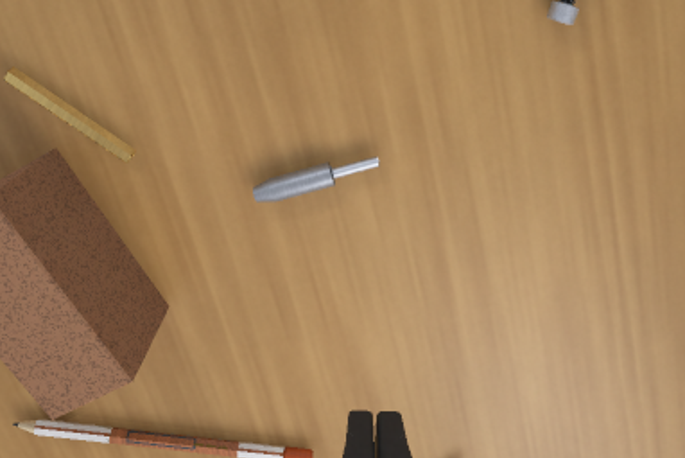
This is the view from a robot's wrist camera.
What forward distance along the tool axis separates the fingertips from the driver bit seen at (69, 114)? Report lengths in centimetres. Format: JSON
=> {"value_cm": 14.3}
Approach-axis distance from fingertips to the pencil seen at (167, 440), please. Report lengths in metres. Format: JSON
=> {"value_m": 0.120}
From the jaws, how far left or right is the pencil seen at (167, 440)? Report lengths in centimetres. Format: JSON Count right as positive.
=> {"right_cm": -8.3}
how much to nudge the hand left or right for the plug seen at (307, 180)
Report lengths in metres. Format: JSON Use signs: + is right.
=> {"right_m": -0.020}
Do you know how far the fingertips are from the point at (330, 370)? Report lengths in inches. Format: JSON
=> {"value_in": 6.7}
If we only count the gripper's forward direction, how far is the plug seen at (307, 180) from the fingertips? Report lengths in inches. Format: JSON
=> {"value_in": 5.4}
